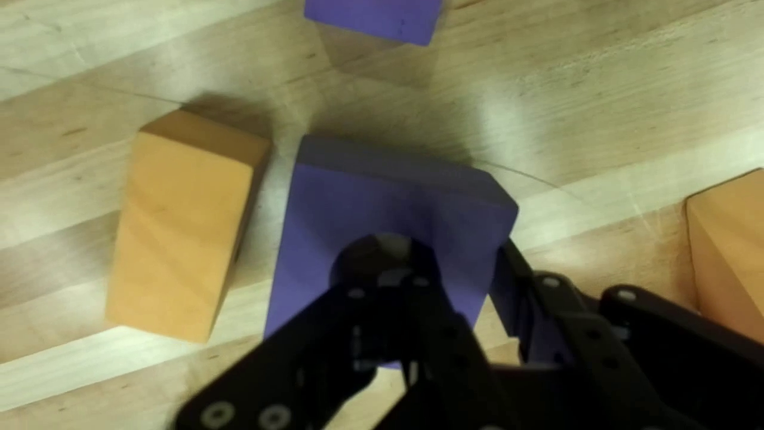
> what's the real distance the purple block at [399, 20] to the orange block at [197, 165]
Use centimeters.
7.8
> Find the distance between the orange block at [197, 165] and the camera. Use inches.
5.6
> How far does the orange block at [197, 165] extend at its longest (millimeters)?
83
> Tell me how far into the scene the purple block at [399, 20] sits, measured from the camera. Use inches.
5.0
